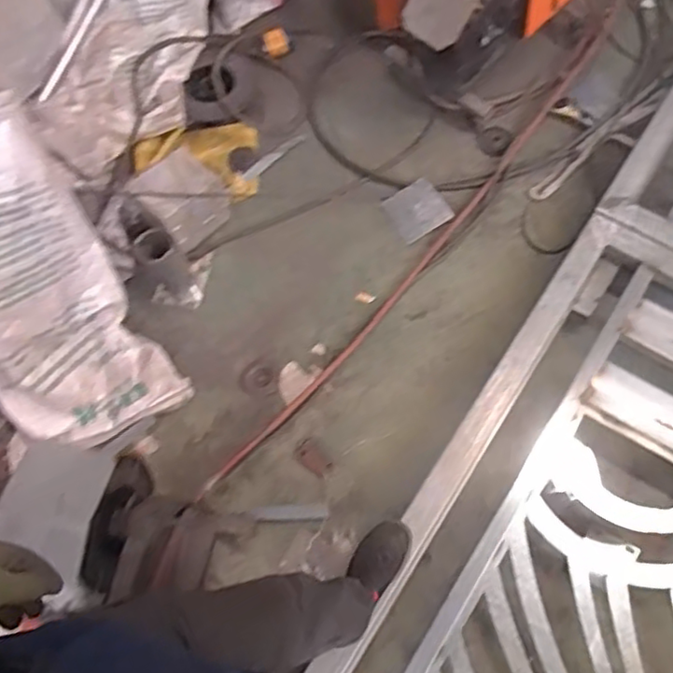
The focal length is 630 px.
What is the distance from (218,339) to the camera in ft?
5.373

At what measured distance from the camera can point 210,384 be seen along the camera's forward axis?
1589 millimetres

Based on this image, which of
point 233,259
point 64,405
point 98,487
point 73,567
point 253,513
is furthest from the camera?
point 233,259

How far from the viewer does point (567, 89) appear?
69.85 inches

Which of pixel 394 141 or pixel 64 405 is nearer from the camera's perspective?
pixel 64 405

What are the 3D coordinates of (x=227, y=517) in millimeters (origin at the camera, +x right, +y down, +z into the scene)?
(-232, 411, 1403)

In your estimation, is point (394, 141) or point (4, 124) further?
point (394, 141)

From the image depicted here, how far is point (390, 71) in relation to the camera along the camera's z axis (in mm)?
1859

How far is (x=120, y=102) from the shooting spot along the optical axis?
6.080ft

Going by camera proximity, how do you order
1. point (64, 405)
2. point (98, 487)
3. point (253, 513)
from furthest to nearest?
point (64, 405)
point (253, 513)
point (98, 487)

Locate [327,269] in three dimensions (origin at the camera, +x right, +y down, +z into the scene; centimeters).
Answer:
(-0.9, -16.3, 171.4)

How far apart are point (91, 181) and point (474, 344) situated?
3.557 ft

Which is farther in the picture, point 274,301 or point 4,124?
point 274,301

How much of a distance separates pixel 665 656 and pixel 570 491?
1.273 ft

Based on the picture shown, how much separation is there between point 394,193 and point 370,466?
0.750 meters

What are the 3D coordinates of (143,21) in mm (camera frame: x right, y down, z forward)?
(-514, -856, 1976)

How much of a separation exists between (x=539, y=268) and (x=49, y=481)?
1.214 metres

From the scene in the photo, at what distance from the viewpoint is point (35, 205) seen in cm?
133.9

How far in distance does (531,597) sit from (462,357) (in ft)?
1.975

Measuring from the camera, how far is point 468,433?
1315 mm

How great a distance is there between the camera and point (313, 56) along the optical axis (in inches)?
75.75

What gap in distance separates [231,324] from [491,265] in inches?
27.00

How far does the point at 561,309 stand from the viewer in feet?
4.626
